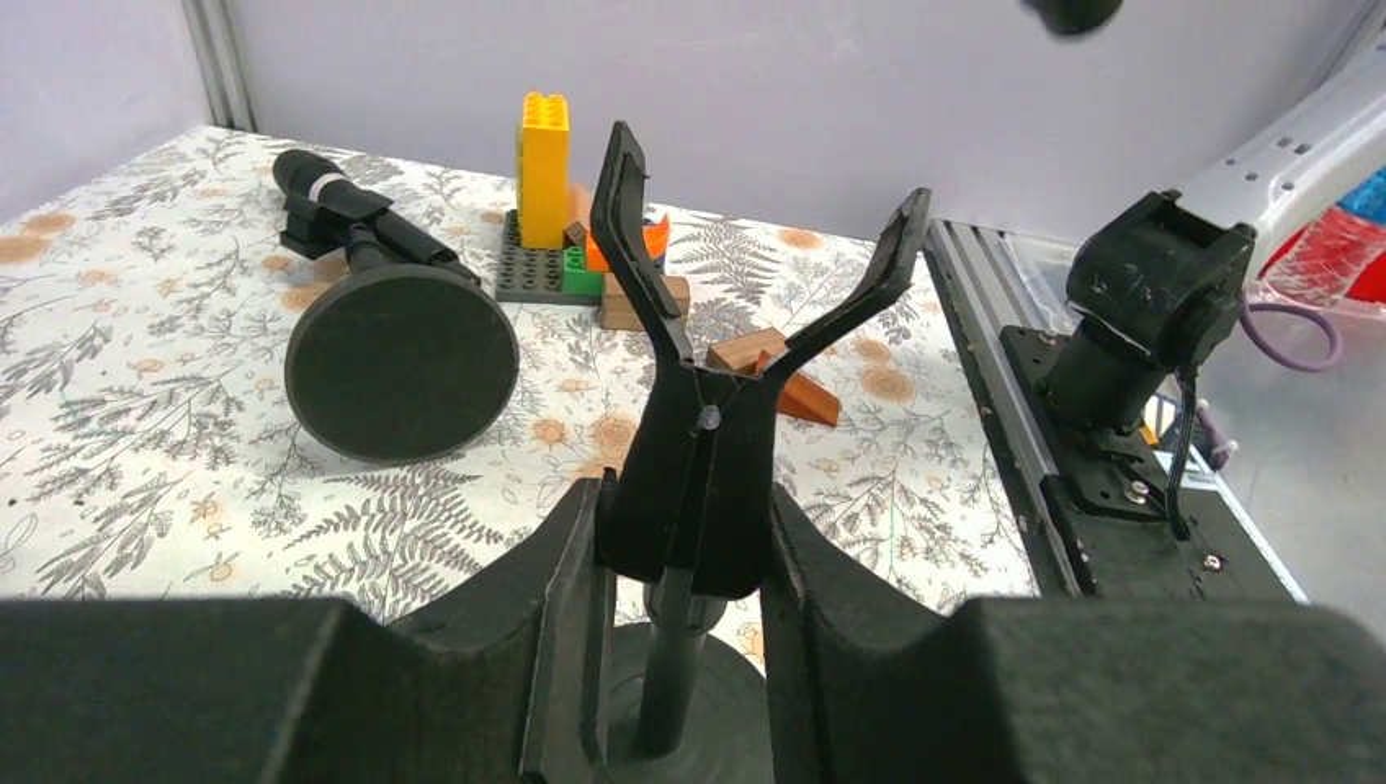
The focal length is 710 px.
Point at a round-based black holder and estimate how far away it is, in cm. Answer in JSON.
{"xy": [401, 363], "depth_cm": 34.3}
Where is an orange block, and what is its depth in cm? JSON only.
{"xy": [811, 404], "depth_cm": 45.7}
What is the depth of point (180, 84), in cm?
64.7
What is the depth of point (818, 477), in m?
0.417
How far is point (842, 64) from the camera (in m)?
0.657
